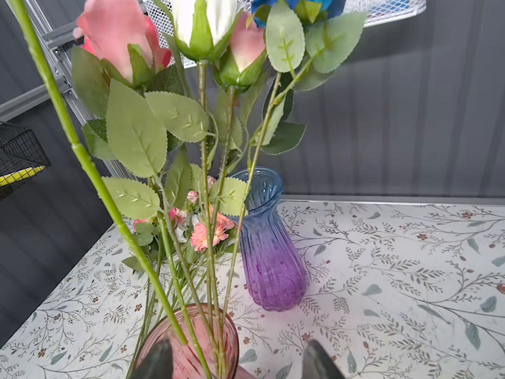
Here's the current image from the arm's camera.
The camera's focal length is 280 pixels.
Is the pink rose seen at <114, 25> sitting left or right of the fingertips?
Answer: left
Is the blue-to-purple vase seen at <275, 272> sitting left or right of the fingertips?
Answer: right
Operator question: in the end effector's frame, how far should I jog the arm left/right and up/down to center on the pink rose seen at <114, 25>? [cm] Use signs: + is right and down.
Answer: (-8.3, -9.9)
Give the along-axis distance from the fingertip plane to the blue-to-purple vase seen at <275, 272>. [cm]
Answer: 27.0
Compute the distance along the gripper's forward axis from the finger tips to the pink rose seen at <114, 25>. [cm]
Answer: 16.6
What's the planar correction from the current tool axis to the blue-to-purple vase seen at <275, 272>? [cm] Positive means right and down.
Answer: (6.2, 20.2)
